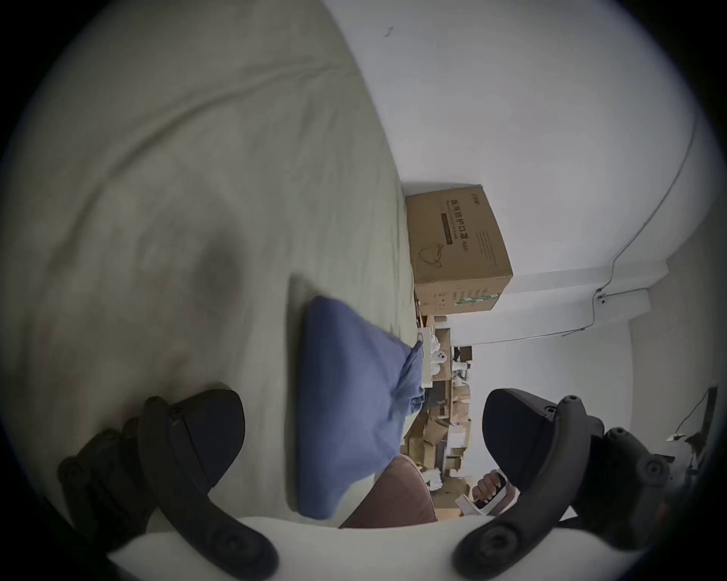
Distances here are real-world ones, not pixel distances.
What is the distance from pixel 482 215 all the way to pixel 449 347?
4.267 feet

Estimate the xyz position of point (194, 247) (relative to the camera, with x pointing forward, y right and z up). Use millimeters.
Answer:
(70, -70, 18)

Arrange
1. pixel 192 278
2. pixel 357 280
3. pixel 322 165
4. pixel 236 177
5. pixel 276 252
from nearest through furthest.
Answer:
1. pixel 192 278
2. pixel 236 177
3. pixel 276 252
4. pixel 322 165
5. pixel 357 280

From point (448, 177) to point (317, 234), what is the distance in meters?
1.191

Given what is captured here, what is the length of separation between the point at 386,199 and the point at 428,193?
82.5 centimetres

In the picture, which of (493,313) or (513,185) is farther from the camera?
(493,313)

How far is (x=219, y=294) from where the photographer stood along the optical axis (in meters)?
0.082

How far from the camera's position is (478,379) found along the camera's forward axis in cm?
273.5

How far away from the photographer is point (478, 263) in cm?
92.3

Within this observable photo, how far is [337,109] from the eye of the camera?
242 mm

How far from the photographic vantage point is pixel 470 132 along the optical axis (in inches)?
30.28

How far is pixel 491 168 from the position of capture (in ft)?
3.083

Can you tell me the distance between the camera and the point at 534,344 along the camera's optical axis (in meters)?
2.643

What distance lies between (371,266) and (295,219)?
0.186m

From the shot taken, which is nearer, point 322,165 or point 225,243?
point 225,243

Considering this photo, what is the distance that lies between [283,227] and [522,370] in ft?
12.100

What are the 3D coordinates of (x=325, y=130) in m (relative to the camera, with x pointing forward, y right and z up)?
(0.197, -0.044, 0.183)

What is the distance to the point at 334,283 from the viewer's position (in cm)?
19.6

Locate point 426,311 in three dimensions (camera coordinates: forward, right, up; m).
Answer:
(1.323, 0.394, -0.127)

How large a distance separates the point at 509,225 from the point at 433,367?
3.991ft

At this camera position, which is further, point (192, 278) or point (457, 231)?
point (457, 231)

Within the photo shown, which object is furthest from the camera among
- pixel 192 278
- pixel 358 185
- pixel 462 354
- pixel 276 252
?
pixel 462 354

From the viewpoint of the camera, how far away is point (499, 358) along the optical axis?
108.41 inches
